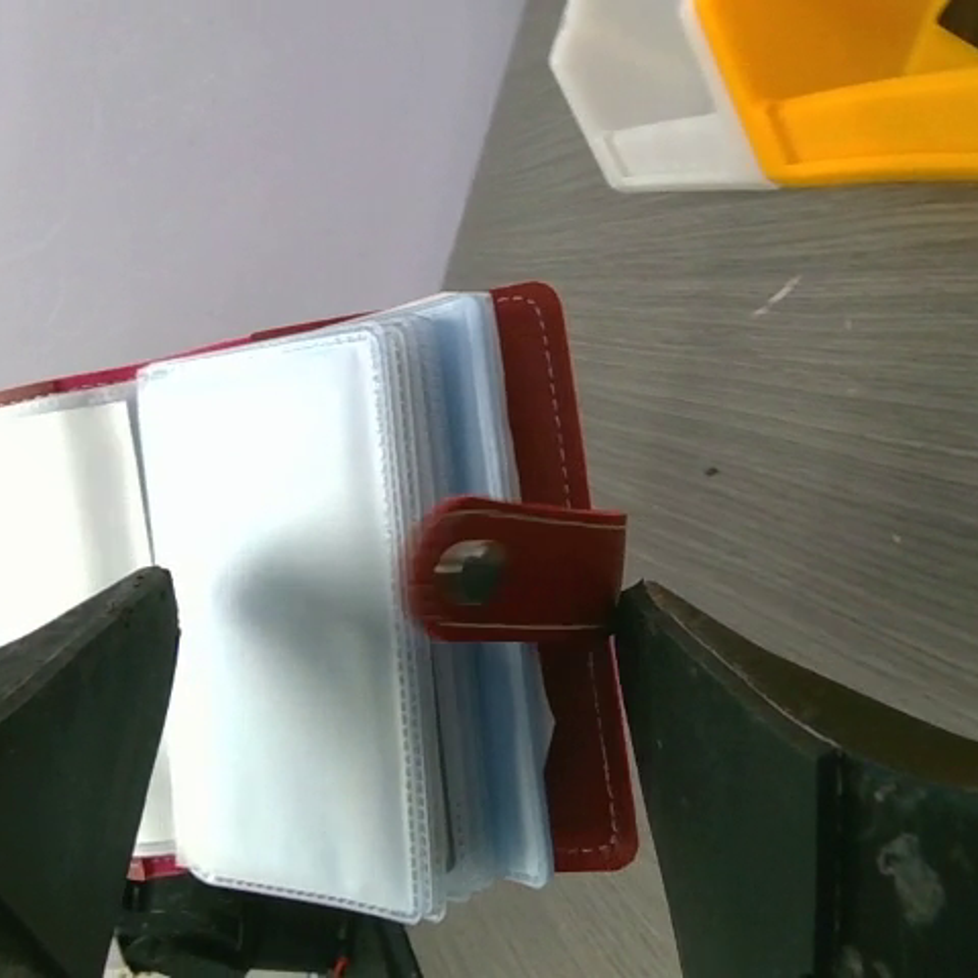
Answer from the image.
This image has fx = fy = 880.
Q: How far do I shift left or right to line up with the card holder at pixel column 298, row 612?
A: 1.6 cm to the left or so.
Q: Quick one: depth of the card holder at pixel column 298, row 612?
A: Depth: 14.6 cm.
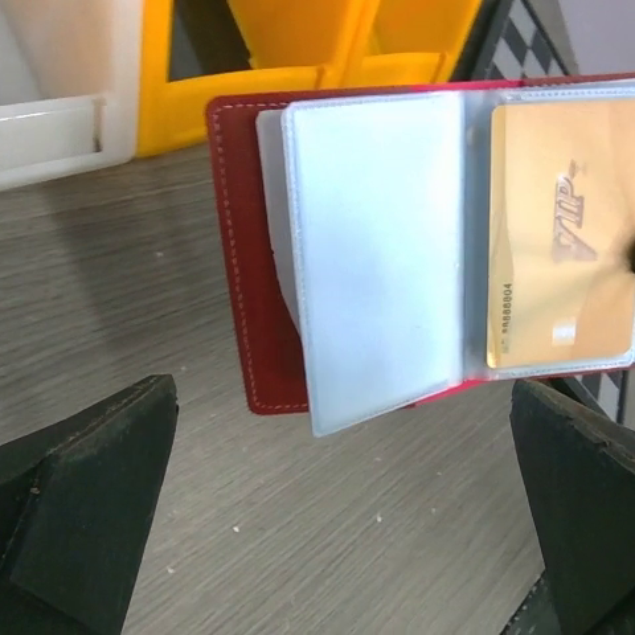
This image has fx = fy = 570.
Q: How far do I shift left or right to line up with the red card holder at pixel column 248, row 265?
A: 2.7 cm to the left or so.
Q: Quick one: depth of the red card holder at pixel column 248, row 265?
A: Depth: 16.7 cm.
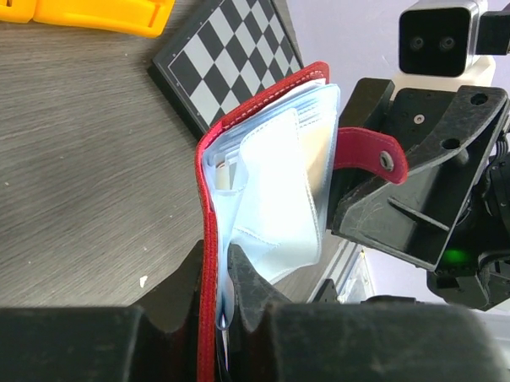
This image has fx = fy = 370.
Q: How far do I shift left or right to line up with the pale blue sleeve at pixel column 279, row 203?
A: 2.6 cm to the right or so.
Q: Quick one: depth of the pale blue sleeve at pixel column 279, row 203?
A: Depth: 14.7 cm.
